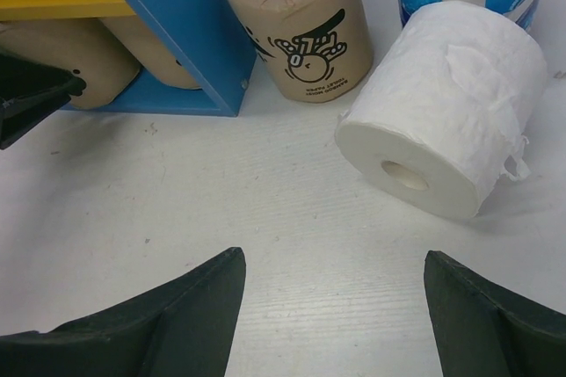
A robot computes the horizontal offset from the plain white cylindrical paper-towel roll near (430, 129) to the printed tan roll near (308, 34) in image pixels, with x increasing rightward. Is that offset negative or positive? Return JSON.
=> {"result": "negative"}
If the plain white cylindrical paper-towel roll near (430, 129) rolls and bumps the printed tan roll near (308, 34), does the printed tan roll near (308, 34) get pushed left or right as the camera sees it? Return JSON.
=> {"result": "left"}
